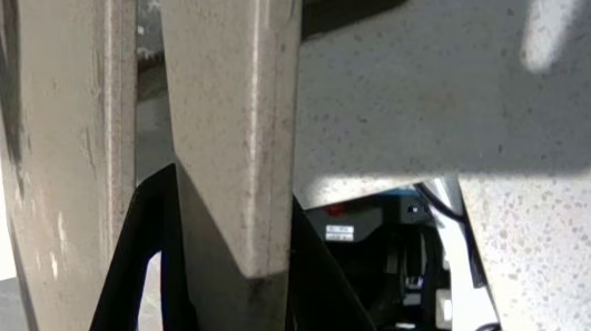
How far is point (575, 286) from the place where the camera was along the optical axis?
17.86 inches

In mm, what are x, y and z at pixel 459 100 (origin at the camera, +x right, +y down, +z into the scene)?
(90, -37, 438)

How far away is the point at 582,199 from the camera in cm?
43.9

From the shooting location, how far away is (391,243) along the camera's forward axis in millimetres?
1215

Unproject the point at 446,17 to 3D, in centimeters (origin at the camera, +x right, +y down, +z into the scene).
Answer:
(8.1, -8.2, 42.7)

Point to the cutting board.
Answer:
(229, 32)

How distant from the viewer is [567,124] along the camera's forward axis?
0.429 meters

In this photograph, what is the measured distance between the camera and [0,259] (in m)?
0.540

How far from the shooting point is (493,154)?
44.2 centimetres

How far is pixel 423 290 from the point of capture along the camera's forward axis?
49.29 inches

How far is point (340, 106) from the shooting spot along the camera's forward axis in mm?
454

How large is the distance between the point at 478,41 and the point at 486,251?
0.126 m

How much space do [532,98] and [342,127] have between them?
105 mm
